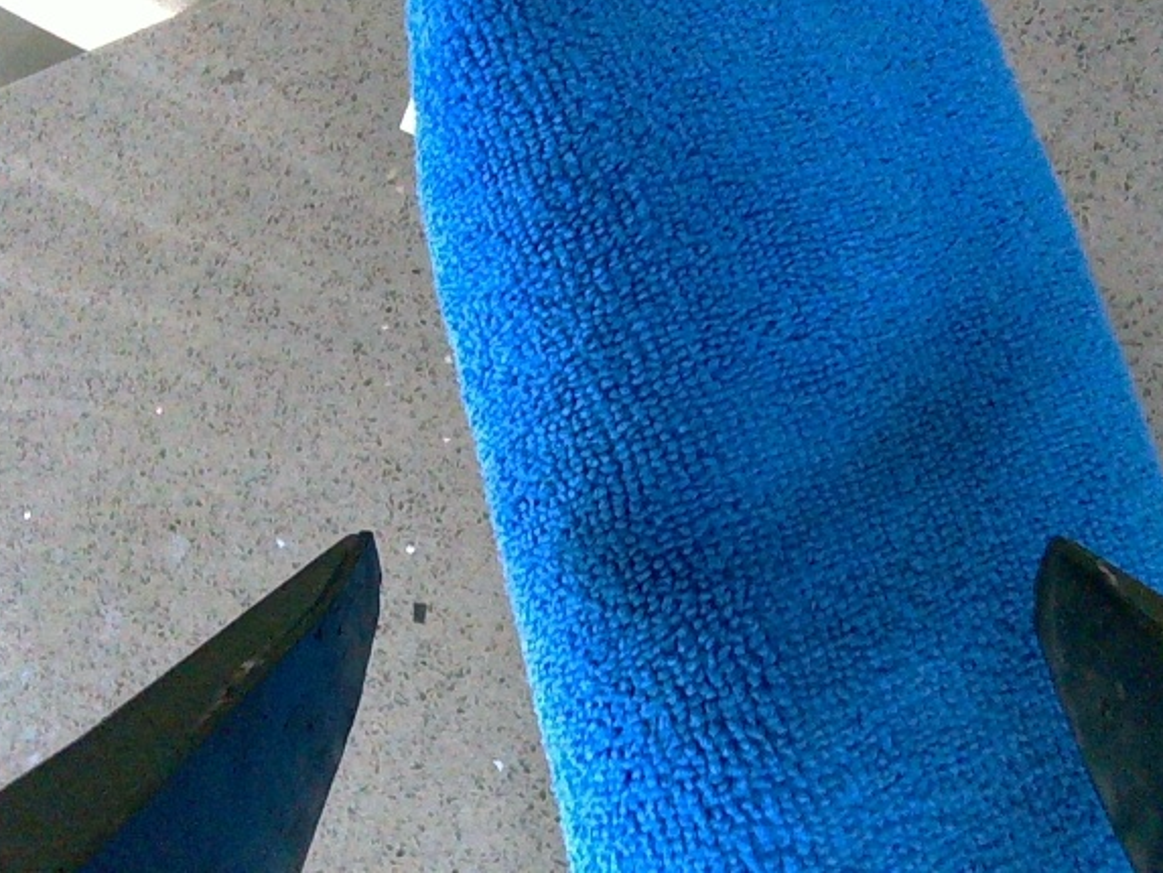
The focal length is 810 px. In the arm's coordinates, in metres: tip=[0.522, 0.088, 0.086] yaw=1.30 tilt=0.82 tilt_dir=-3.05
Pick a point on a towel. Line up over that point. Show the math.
Towel: at (796, 386)
Spot straight below the gripper: (703, 569)
Error right in the picture: about 0.011 m
Error up in the picture: about 0.026 m
Picture right, in the arm's axes = (cos(yaw), sin(yaw)) = (cos(1.30), sin(1.30)) = (0.267, 0.964)
Picture up, in the arm's axes = (-sin(yaw), cos(yaw)) = (-0.964, 0.267)
Move = error right * picture right + error up * picture up = 0.011 * (0.267, 0.964) + 0.026 * (-0.964, 0.267) = (-0.022, 0.018) m
Target = tip + move = (0.522, 0.088) + (-0.022, 0.018) = (0.500, 0.106) m
Distance to move = sqrt((-0.022)^2 + 0.018^2) = 0.028 m
Lined up to begin with (within 0.02 m)? 0.028 >= 0.02, so no
